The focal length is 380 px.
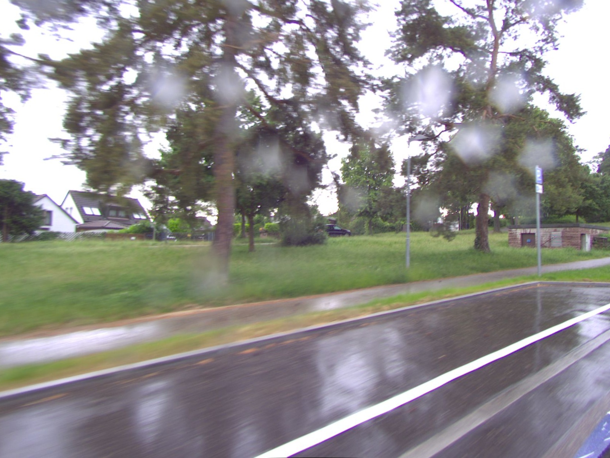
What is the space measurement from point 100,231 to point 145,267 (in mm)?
31539

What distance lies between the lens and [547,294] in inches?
327

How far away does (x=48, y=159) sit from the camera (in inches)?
369

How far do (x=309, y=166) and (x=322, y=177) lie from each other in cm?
115

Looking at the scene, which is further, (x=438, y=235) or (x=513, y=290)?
(x=438, y=235)

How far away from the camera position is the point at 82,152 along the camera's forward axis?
9611mm

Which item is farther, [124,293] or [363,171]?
[363,171]

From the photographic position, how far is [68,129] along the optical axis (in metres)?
8.74

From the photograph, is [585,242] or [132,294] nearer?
[132,294]

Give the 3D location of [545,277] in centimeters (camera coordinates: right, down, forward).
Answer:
(656, 127, 1012)

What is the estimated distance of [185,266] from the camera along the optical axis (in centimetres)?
1519

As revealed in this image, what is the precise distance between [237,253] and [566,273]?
14778 millimetres

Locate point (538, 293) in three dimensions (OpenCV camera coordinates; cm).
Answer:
(529, 139, 841)

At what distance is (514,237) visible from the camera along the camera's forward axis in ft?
85.5

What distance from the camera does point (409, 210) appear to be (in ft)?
50.0

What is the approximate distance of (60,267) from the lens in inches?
552

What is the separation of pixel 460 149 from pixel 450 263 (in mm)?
4511

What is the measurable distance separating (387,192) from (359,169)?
57.2 feet

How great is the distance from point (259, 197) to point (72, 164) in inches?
440

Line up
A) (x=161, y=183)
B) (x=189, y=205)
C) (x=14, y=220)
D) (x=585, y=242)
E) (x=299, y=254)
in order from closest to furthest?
1. (x=161, y=183)
2. (x=189, y=205)
3. (x=299, y=254)
4. (x=585, y=242)
5. (x=14, y=220)

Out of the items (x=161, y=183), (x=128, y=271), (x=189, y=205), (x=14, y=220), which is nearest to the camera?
(x=161, y=183)

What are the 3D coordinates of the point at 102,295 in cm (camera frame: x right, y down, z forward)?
(-394, 125, 751)

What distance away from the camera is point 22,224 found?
105ft
